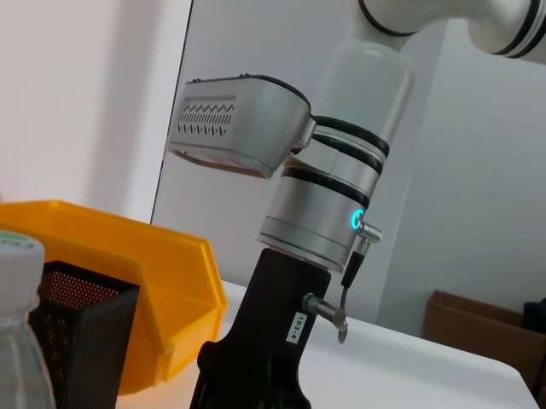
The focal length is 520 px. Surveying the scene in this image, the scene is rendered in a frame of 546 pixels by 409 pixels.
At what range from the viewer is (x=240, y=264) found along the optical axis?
0.881 metres

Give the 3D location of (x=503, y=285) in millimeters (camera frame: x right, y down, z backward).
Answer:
(1254, 420, -2782)

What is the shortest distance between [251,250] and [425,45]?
426 millimetres

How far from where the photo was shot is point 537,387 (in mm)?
2466

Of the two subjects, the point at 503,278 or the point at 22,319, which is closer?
the point at 22,319

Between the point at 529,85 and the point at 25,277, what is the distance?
9.615 feet

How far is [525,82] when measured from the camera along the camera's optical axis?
2.655 metres

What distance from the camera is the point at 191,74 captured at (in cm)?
87.1

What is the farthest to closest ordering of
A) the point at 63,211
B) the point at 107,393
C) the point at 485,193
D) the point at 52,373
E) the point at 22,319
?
the point at 485,193
the point at 63,211
the point at 107,393
the point at 52,373
the point at 22,319

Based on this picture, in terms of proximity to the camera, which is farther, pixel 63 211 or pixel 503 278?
pixel 503 278

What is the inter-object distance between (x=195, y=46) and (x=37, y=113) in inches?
14.32

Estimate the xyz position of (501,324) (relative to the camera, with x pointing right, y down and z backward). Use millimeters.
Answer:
(1093, 549, -2452)

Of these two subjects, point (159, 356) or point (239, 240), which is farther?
point (239, 240)

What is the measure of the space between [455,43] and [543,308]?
1.407 m

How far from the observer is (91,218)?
55.2 centimetres

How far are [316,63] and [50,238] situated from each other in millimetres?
552

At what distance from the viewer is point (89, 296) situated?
387 mm

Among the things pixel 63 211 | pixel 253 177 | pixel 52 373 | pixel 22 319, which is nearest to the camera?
pixel 22 319

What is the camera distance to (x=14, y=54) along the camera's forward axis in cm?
51.5

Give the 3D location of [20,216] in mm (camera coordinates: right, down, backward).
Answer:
(-243, 9, -516)

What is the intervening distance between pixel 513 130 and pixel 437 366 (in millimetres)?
2354

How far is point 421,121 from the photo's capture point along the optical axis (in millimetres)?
823

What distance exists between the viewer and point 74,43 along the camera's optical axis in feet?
1.962
